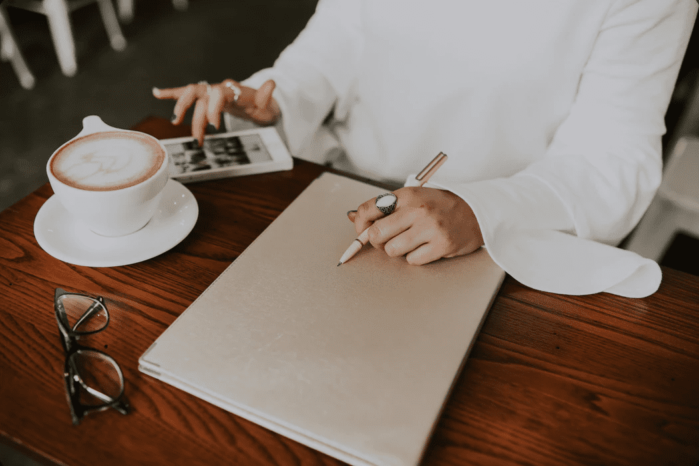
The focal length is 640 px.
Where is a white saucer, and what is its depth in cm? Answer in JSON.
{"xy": [116, 248], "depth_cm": 60.8}
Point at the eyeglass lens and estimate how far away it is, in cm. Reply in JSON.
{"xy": [96, 377], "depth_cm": 51.0}
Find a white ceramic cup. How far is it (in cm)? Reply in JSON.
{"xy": [112, 200], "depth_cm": 55.8}
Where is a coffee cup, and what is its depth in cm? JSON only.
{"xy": [109, 177], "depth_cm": 57.5}
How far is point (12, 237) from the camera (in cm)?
62.9
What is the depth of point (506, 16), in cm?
78.6
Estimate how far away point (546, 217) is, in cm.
67.5
